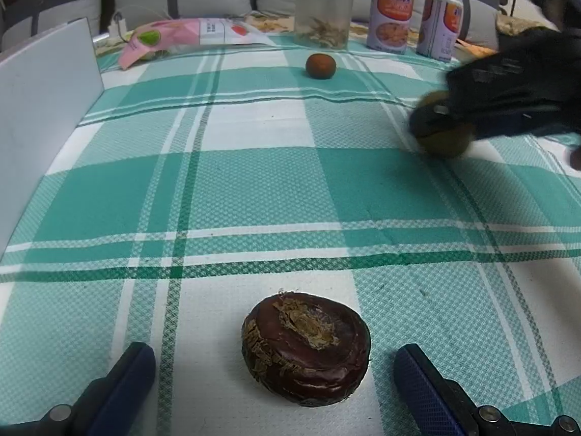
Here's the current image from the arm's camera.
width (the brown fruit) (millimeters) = 44
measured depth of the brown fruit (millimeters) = 95
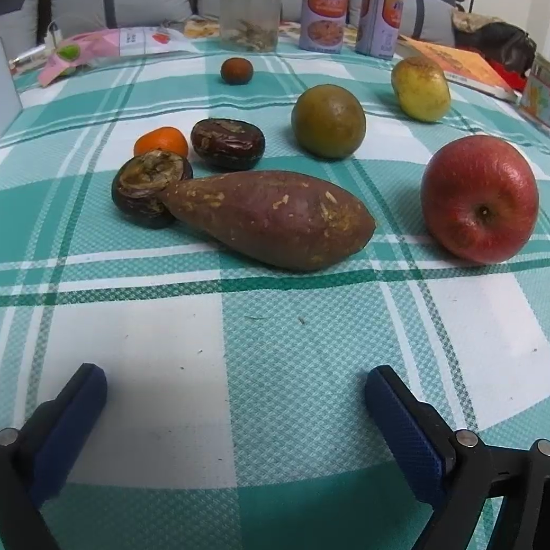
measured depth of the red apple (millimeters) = 114
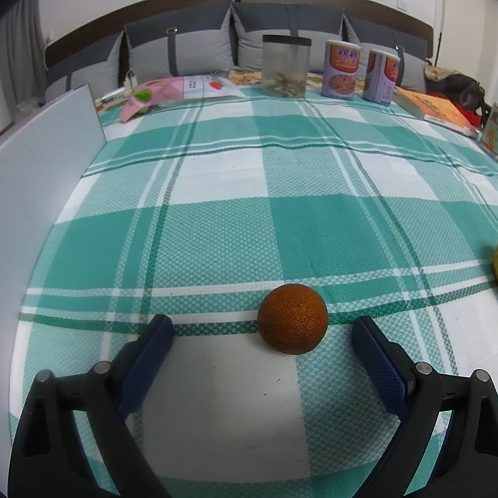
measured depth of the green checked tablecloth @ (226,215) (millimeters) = 162
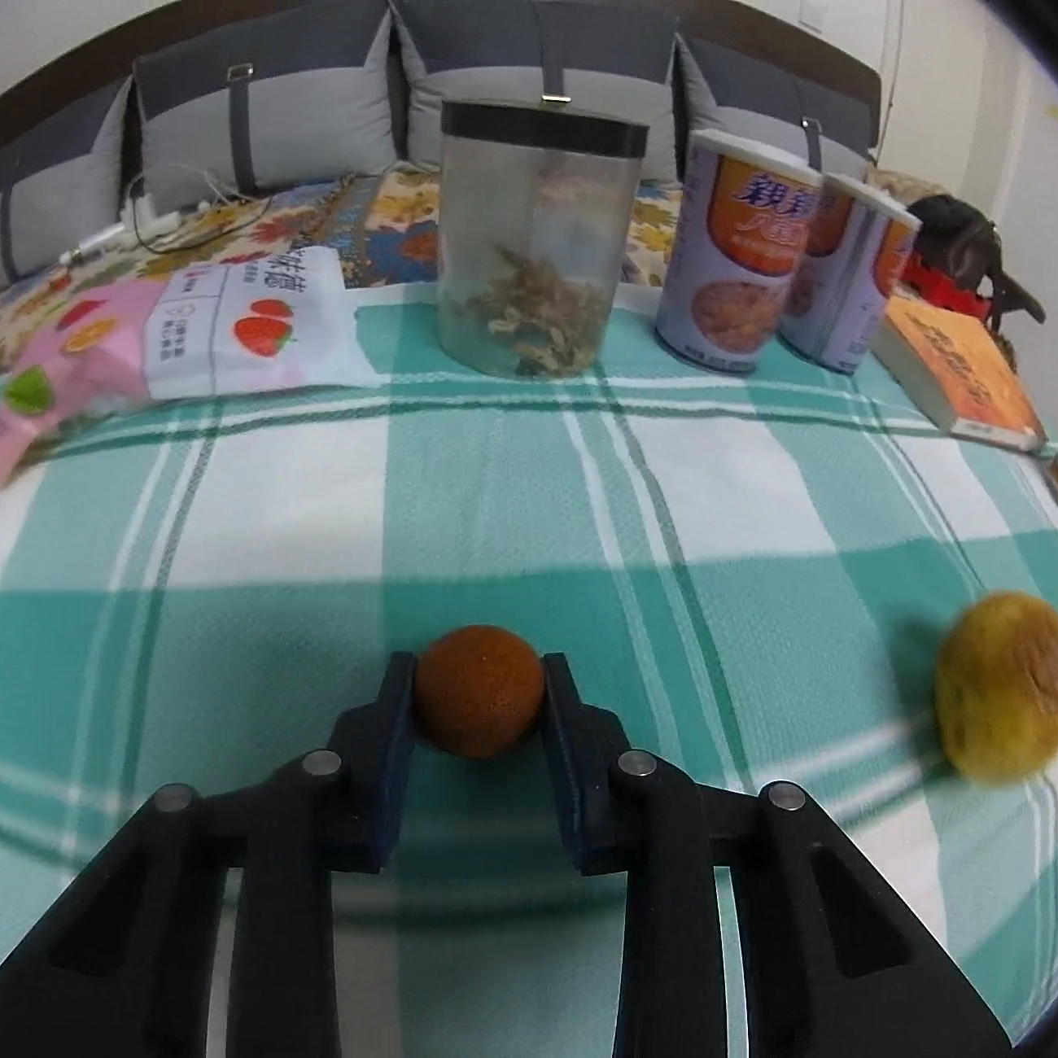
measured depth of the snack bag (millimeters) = 179
